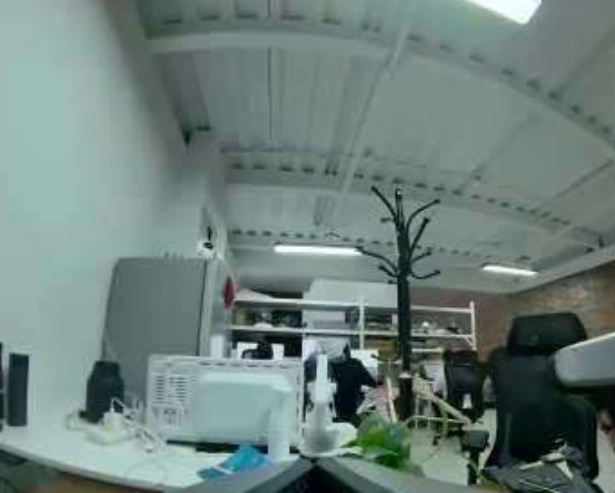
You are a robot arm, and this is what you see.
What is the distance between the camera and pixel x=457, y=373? about 246 cm
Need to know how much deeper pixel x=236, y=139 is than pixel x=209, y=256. about 104 cm
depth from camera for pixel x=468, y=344 about 360 cm
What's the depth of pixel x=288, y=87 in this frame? about 188 cm
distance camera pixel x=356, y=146 about 222 cm
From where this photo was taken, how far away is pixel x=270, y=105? about 201 cm
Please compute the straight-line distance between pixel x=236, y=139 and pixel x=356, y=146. about 100 cm
